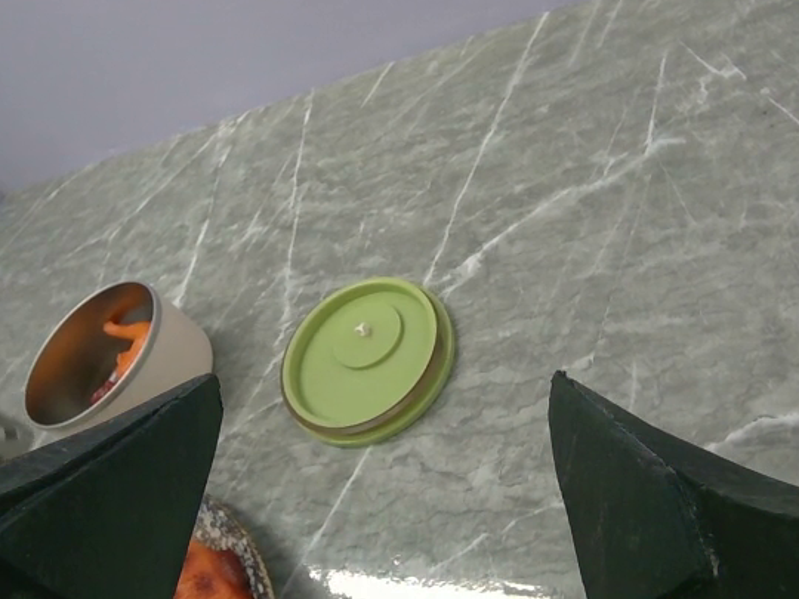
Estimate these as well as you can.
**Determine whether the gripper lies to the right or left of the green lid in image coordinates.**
Right.

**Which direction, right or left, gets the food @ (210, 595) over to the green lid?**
Right.

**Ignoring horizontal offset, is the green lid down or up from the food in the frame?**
Up.

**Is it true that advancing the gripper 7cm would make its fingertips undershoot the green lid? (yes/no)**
Yes.

